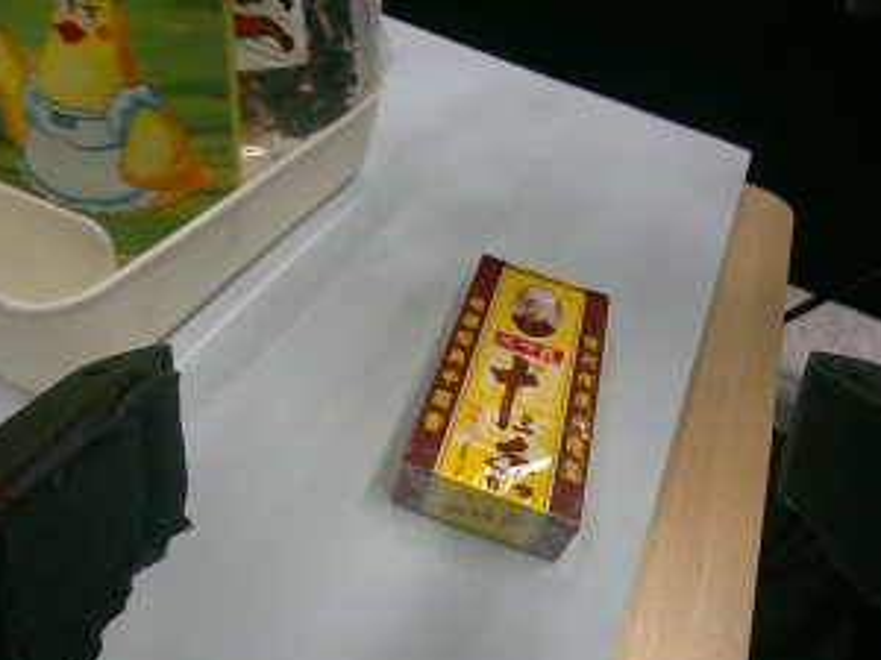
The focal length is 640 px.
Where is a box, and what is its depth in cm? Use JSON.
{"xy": [497, 450], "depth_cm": 20.7}
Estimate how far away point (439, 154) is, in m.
0.39
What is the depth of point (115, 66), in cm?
19.3
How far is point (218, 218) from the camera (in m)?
0.23
